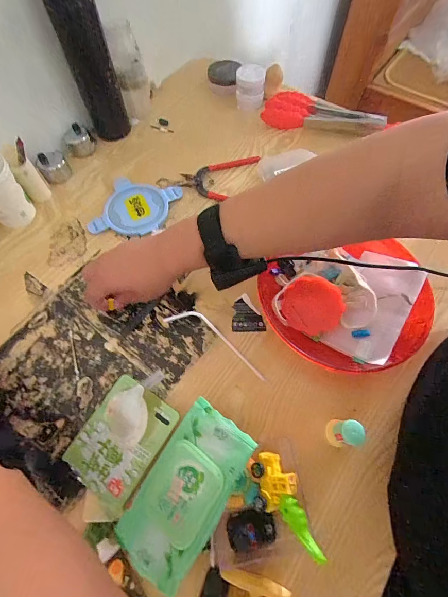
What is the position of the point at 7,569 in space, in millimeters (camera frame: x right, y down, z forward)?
(-140, 177, 193)

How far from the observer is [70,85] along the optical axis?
462 mm

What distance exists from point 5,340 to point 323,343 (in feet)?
1.343

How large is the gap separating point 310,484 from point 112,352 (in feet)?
0.904

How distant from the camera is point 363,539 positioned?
0.298 m

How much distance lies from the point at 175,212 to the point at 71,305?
210 millimetres

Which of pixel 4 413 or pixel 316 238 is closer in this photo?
pixel 316 238

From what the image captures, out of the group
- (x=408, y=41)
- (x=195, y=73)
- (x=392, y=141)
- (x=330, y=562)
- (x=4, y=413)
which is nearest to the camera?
(x=392, y=141)

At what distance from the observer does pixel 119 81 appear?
1.612 feet

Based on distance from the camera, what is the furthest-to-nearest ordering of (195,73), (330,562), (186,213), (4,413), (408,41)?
1. (408,41)
2. (195,73)
3. (186,213)
4. (4,413)
5. (330,562)

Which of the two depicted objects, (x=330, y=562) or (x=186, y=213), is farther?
(x=186, y=213)

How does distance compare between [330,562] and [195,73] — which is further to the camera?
[195,73]

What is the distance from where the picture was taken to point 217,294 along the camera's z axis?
40.9cm

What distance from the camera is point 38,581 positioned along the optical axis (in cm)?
19.0

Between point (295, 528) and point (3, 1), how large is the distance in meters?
0.675

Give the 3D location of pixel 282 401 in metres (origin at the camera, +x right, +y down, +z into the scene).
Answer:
(0.070, 0.122, 0.351)

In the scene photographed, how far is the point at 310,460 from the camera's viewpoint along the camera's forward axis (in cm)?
32.8

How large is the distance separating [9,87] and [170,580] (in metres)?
0.635

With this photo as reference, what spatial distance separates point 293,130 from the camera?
55.1 centimetres

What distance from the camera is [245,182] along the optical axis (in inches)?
19.87

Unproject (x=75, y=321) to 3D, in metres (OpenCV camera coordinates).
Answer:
(-0.197, 0.031, 0.393)

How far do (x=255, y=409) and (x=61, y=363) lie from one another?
246 mm

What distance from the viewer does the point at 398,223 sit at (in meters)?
0.269
